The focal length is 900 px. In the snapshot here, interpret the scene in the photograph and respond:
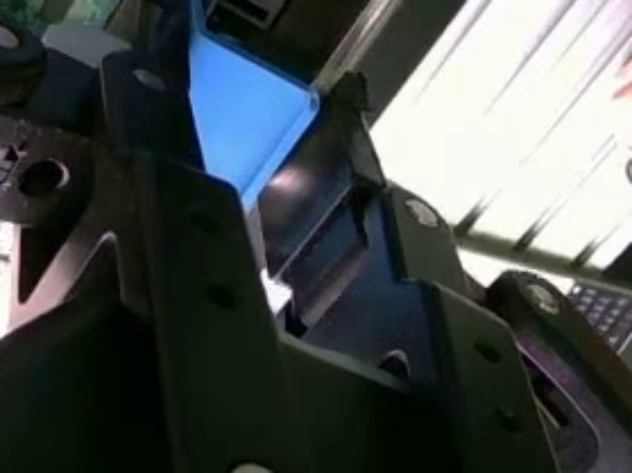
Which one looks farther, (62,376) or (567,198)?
(567,198)

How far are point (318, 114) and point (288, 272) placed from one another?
2.7cm

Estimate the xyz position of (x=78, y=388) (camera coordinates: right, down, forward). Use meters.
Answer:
(-0.020, 0.013, 0.074)

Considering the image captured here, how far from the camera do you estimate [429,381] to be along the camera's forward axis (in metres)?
0.096

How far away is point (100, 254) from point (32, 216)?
0.018 m

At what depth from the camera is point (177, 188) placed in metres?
0.092

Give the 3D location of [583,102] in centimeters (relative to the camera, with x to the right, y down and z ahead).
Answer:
(15.0, -7.7, 53.0)

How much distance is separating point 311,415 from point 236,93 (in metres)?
0.069

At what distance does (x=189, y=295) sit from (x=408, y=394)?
1.09 inches

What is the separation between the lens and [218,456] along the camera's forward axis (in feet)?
0.224

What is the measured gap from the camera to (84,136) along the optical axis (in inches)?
4.14

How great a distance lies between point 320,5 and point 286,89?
17 millimetres

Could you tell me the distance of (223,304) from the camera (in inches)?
3.31

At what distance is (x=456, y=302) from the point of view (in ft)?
0.344

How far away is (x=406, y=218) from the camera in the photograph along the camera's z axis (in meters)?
0.124

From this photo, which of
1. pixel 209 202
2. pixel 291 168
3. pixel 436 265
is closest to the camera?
pixel 209 202

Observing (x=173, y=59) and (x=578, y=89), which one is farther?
(x=578, y=89)

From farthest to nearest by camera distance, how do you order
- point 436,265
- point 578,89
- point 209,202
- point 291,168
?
point 578,89 → point 291,168 → point 436,265 → point 209,202

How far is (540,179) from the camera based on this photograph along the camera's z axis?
557 mm

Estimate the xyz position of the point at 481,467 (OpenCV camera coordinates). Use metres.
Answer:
(0.014, 0.020, 0.084)

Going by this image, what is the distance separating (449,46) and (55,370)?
17.78 inches

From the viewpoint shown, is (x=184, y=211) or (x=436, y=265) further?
(x=436, y=265)

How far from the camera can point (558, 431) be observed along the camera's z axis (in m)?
0.117
